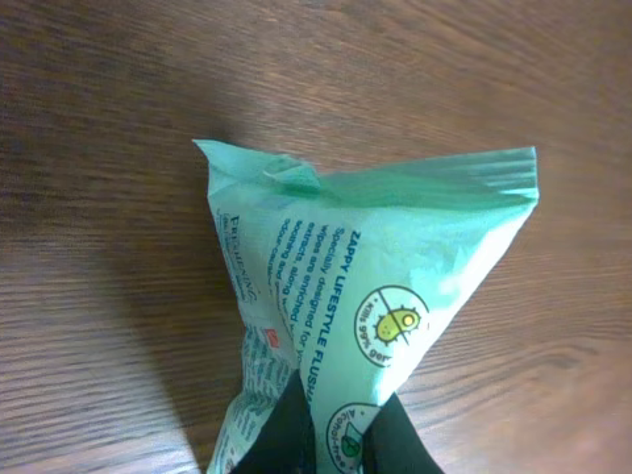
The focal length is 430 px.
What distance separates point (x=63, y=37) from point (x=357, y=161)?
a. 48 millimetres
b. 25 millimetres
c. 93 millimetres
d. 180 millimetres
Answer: c
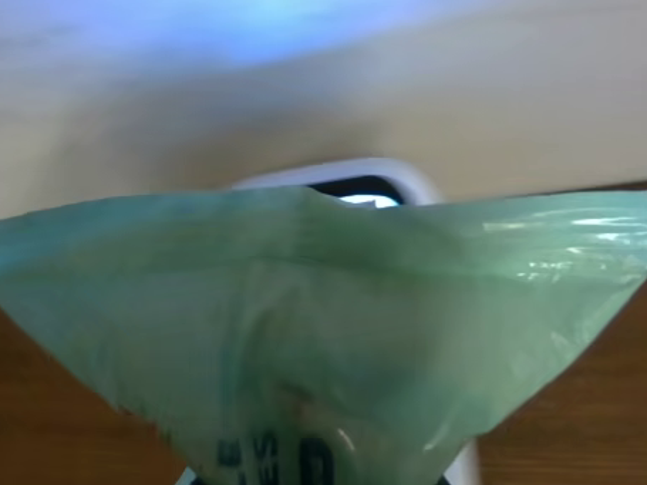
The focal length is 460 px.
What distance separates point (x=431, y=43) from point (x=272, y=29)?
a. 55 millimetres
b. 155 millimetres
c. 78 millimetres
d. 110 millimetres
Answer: a
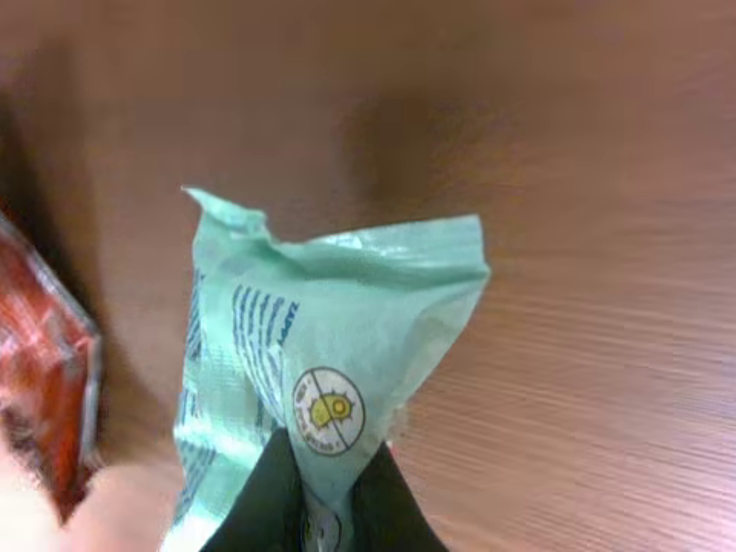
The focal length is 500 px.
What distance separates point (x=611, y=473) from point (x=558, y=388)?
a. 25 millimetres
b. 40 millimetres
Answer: a
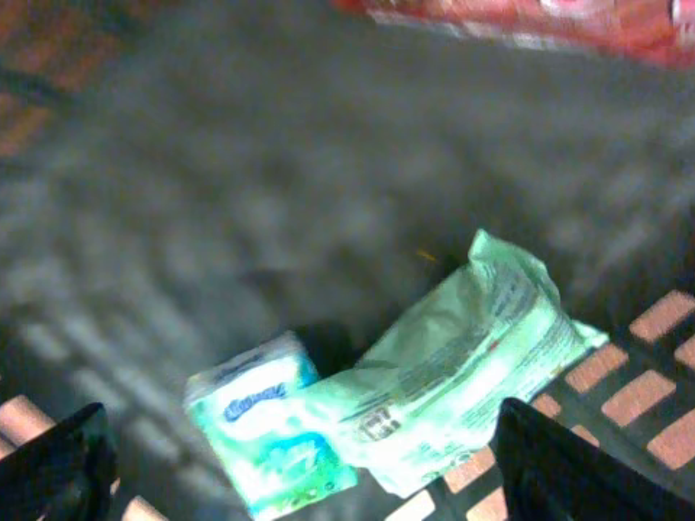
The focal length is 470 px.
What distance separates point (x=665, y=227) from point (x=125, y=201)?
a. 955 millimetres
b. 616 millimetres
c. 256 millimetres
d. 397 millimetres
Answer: c
